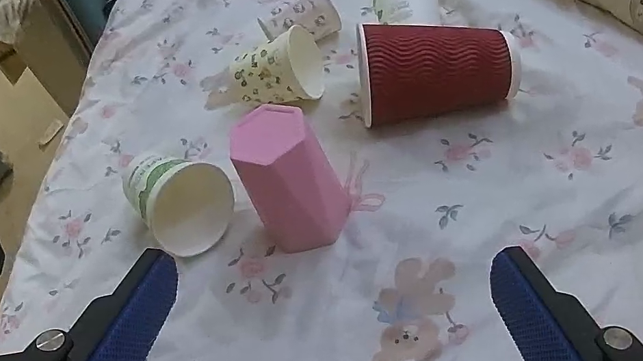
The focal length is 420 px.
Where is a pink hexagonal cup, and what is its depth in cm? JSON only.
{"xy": [295, 189], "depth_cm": 25.3}
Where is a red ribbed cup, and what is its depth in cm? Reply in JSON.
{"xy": [412, 69], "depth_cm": 30.3}
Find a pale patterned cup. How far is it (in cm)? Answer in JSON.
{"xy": [310, 7], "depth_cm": 42.1}
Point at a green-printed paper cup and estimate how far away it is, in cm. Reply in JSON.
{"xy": [185, 202], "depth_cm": 29.1}
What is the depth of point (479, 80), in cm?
31.0
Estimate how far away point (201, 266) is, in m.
0.30
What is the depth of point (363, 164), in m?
0.33
